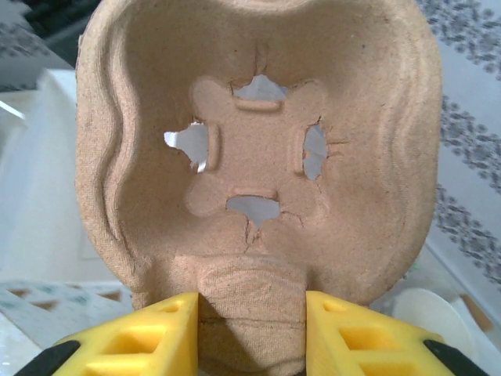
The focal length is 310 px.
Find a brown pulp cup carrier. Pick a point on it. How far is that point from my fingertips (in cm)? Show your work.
Where the fingertips would meet: at (252, 307), depth ≈ 9.3 cm
Brown pulp cup carrier: at (162, 63), depth ≈ 10.0 cm
Ahead = object depth - fingertip depth = 10.0 - 9.3 = 0.7 cm
Right of the fingertips ≈ -2.9 cm
Down from the fingertips ≈ -7.7 cm
Total distance = √(ahead² + right² + down²) = √(0.7² + (-2.9)² + (-7.7)²) = 8.3 cm
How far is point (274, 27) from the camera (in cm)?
9.7
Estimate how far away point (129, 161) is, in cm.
8.9
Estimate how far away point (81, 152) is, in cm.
8.4
